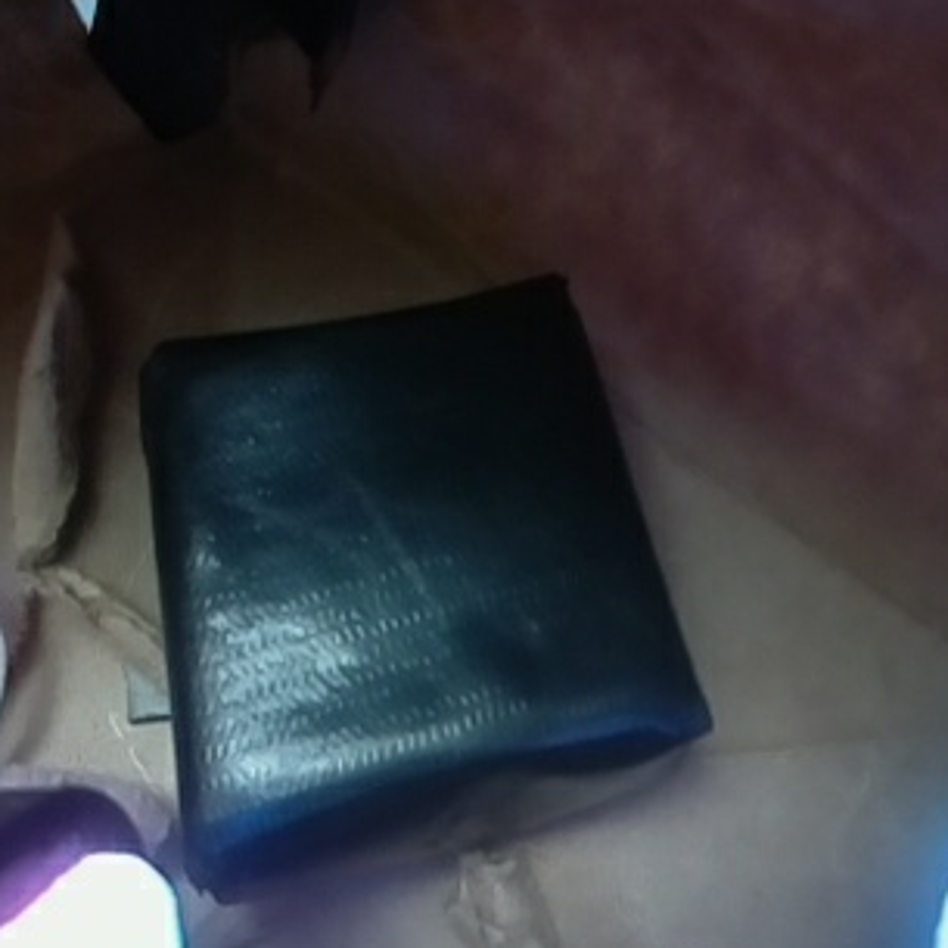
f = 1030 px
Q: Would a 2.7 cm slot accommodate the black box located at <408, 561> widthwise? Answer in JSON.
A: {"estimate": false}
